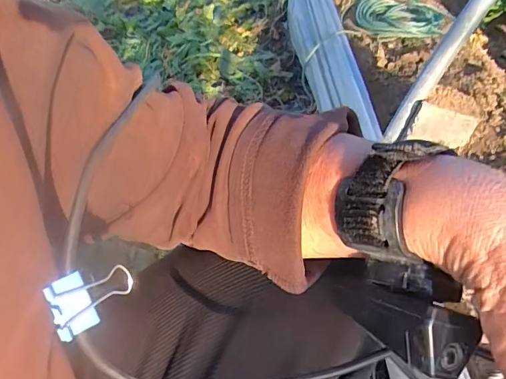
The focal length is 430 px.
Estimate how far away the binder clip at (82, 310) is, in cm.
18.7
